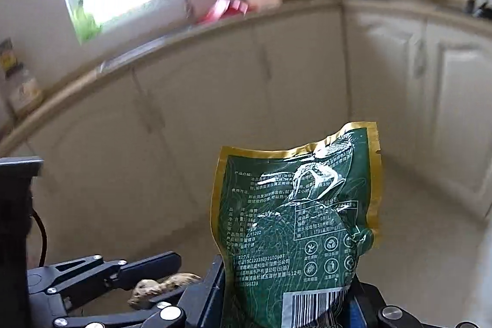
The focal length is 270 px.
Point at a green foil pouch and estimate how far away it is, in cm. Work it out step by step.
Position in the image: (294, 218)
Edge pixels: (217, 245), (372, 245)
Span in the image = 372 − 217 = 155 px
True span ≈ 6.2 cm
Depth = focal length × true span / span in the image = 270 × 6.2 / 155 = 10.8 cm
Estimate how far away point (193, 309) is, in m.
0.08
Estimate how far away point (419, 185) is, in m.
1.09
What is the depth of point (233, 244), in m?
0.11
